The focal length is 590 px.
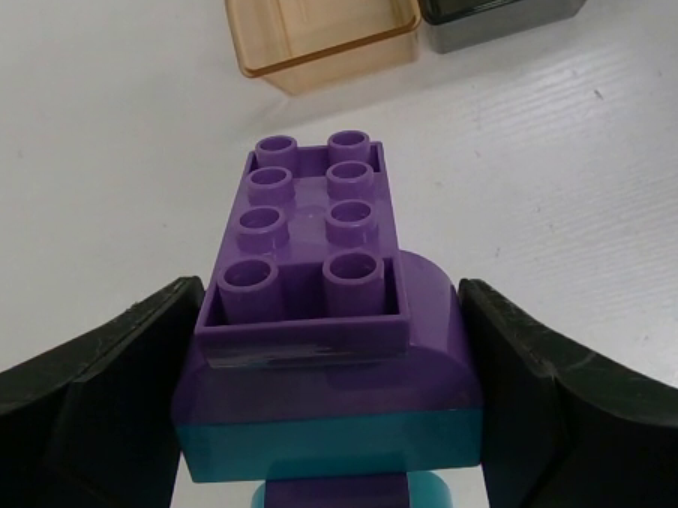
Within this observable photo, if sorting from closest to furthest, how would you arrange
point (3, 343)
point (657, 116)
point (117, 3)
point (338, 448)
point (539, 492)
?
1. point (539, 492)
2. point (338, 448)
3. point (657, 116)
4. point (117, 3)
5. point (3, 343)

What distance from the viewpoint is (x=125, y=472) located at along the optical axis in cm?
10.0

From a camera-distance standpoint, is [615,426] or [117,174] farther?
[117,174]

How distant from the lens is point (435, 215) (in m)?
0.301

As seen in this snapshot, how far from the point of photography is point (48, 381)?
3.35 inches

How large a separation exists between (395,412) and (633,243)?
0.227 meters

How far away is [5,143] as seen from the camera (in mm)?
344

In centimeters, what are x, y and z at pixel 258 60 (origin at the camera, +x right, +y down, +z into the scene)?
(-3.5, -8.4, 25.3)

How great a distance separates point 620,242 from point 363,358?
0.236 meters

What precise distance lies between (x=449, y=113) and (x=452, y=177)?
0.033 m

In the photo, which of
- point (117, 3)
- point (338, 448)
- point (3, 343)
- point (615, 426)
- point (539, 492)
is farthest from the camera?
point (3, 343)

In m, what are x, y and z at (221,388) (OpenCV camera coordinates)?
(-0.021, 0.024, 0.107)

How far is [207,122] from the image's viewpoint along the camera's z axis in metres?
0.320

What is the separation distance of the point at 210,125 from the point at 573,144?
19.0cm

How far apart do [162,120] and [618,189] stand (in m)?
0.243

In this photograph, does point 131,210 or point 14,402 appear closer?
point 14,402

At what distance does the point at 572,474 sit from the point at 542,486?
0.044 ft

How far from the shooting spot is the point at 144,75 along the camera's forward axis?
0.325m

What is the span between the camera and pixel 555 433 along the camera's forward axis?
79 mm

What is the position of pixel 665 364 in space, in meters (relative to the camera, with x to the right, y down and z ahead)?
(0.160, 0.054, 0.285)

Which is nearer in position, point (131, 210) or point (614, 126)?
point (614, 126)

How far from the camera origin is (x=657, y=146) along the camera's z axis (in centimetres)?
27.8

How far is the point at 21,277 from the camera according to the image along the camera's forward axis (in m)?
0.347
